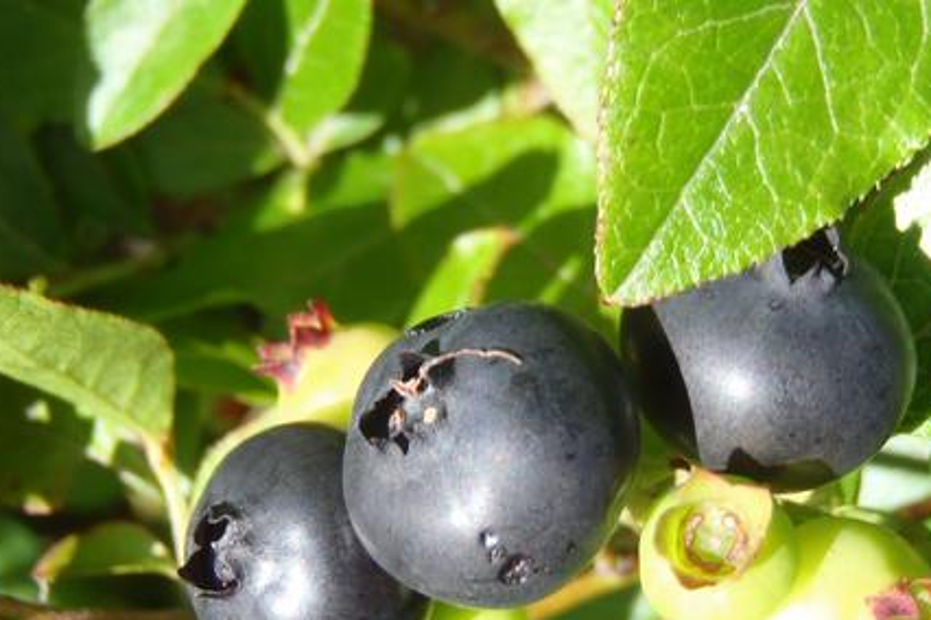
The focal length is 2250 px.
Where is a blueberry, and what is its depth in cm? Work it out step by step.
Position in the image: (490, 455)
Endpoints: (409, 586), (573, 319)
Size in pixels = √((573 − 409)² + (586 − 319)²) = 313 px
Physical size ≈ 1.3 cm
Depth = focal length × physical size ÷ size in pixels = 2250 × 1.3 ÷ 313 = 9.3 cm
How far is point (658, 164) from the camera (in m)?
0.098
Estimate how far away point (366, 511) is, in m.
0.092
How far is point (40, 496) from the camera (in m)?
0.130
